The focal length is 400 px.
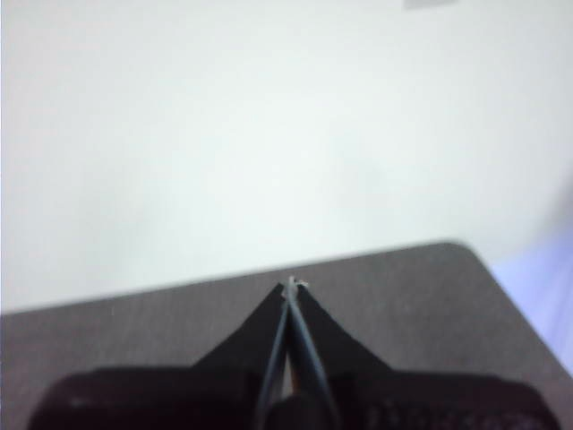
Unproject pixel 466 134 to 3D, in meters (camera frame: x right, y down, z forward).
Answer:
(0.298, -0.136, 0.697)

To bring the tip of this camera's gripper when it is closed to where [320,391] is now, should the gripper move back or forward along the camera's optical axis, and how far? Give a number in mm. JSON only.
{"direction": "back", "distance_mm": 55}

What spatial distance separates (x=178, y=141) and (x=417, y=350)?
0.52 m

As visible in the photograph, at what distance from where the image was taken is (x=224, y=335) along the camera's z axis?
72.6cm

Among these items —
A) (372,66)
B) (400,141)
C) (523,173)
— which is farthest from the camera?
(523,173)

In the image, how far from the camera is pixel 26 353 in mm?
731

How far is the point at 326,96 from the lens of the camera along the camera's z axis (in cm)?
63.5

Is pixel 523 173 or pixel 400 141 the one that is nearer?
pixel 400 141

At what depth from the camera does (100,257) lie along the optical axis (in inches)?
30.30

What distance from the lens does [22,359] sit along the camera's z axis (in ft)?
2.36

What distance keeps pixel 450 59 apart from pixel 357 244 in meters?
0.38

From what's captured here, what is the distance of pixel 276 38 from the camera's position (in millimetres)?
581

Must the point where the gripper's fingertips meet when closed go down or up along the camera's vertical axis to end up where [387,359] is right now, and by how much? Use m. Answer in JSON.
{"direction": "down", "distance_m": 0.209}

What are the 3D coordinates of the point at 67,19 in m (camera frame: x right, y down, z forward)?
(-0.303, -0.261, 0.542)

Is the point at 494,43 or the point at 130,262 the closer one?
the point at 494,43

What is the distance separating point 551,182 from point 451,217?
0.636 feet

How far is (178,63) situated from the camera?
58.7cm

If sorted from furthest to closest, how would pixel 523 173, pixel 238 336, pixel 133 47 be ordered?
pixel 523 173, pixel 133 47, pixel 238 336

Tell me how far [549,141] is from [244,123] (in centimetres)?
53.8

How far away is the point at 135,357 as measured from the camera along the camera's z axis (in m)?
0.70

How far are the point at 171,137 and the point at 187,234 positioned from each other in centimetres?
19.7

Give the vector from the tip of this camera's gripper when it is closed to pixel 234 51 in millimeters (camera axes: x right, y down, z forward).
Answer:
(-86, -261, 452)

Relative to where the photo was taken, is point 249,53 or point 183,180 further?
point 183,180

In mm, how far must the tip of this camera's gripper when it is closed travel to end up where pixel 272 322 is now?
34

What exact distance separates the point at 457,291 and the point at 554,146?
313 millimetres

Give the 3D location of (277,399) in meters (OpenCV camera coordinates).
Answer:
(-0.004, 0.047, 0.103)

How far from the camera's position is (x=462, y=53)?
621 mm
